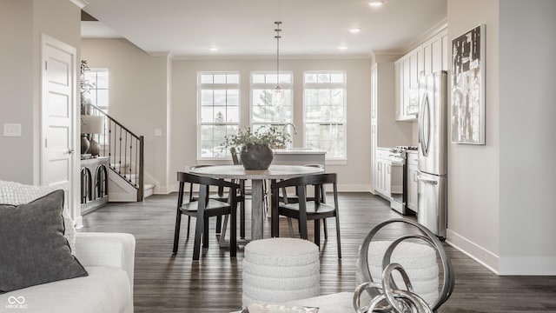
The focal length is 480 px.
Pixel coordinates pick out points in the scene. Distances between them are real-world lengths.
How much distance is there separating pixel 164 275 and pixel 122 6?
12.3 ft

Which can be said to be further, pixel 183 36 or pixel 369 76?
pixel 369 76

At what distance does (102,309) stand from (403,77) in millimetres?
7364

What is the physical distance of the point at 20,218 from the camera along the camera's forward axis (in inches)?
75.6

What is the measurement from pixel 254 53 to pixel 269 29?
2105 millimetres

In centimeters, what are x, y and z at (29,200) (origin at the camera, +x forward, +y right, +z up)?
(212, -110, -19)

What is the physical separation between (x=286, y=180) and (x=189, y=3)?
3.03m

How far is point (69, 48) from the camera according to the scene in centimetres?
545

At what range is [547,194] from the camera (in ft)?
12.4

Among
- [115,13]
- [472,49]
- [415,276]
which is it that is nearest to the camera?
[415,276]

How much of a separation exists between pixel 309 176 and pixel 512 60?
73.3 inches

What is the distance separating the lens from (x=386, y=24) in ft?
22.9

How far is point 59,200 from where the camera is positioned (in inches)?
83.0

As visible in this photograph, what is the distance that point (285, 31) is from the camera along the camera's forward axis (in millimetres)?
7422

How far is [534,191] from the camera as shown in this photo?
3.79 metres

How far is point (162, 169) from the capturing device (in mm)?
9383

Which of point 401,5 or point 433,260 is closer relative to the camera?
point 433,260

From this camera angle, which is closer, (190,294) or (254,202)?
(190,294)

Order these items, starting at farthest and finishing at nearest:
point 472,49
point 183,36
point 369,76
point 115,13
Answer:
point 369,76
point 183,36
point 115,13
point 472,49

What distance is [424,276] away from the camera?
6.92ft

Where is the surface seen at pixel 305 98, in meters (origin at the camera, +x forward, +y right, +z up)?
(9.76, 0.56, 1.18)

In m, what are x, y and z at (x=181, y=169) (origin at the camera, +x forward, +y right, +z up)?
(9.81, -1.99, -0.28)

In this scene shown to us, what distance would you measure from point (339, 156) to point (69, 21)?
5873mm
